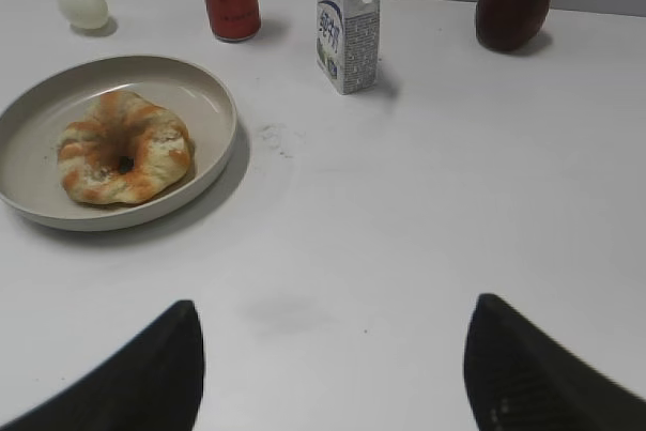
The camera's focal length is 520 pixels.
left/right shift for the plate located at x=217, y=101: left: 10cm
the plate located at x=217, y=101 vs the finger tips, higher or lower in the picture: higher
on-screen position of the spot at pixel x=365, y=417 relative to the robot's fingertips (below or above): below
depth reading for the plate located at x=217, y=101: 49cm
